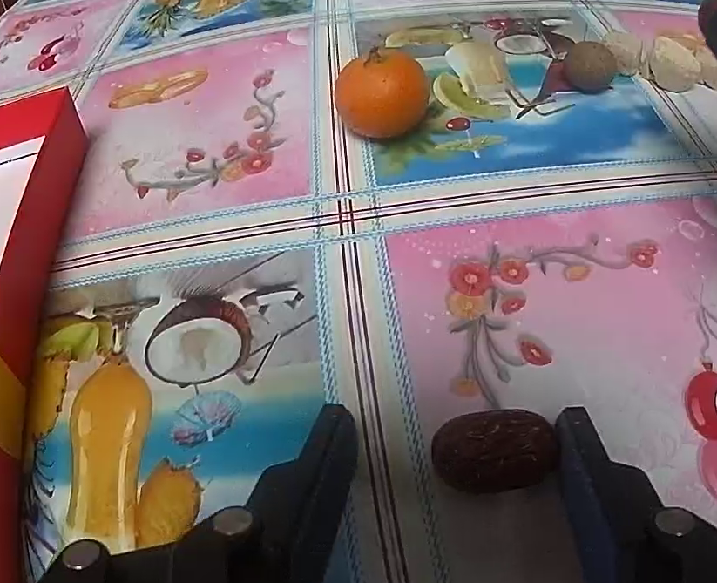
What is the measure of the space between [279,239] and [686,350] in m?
0.130

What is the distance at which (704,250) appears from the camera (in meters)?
0.151

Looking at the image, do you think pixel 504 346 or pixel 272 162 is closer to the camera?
pixel 504 346

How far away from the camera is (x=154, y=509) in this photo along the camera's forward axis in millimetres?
125

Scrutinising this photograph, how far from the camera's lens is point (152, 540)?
0.120 m

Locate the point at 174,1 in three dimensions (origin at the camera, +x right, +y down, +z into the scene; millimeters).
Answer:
(-134, -194, 317)

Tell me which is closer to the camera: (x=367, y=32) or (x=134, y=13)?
(x=367, y=32)

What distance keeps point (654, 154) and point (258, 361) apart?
0.163 metres

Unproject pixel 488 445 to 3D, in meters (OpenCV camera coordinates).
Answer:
(0.028, 0.035, 0.114)

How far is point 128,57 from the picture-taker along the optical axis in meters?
0.271

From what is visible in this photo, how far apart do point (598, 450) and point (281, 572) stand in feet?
0.198

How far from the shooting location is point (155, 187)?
199 millimetres

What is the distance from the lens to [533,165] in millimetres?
183

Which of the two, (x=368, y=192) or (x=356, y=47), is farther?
(x=356, y=47)

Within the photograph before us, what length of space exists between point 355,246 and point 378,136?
4.9cm

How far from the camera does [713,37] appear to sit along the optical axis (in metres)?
0.117

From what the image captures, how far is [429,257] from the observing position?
16.2cm
